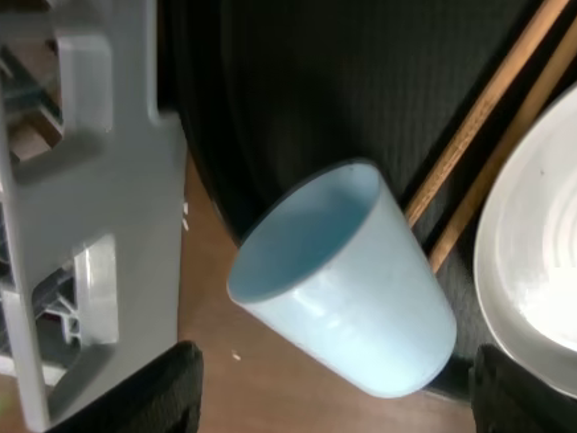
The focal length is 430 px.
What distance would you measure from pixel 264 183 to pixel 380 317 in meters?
0.092

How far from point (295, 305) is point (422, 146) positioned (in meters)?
0.095

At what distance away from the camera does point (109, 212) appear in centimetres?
16.5

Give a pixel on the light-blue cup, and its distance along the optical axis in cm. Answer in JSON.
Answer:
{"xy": [344, 282], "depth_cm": 14.2}

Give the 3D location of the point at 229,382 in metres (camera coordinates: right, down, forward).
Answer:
(-0.037, 0.107, 0.284)

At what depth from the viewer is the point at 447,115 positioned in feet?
0.592

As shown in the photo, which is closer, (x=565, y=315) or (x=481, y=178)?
(x=481, y=178)

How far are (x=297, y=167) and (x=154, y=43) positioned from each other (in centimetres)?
8.0

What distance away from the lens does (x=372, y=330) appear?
0.152 metres

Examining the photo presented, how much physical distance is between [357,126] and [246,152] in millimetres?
54

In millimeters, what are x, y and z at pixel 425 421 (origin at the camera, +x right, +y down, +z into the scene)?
(88, 131, 267)

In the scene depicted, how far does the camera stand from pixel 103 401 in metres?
0.069

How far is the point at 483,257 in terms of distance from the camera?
0.199 m

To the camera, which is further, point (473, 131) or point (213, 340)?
point (213, 340)

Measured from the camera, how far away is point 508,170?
0.179m

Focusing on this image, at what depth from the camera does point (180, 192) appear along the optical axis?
0.221 m

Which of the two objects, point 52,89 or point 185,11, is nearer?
point 185,11

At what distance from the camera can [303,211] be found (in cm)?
17.9
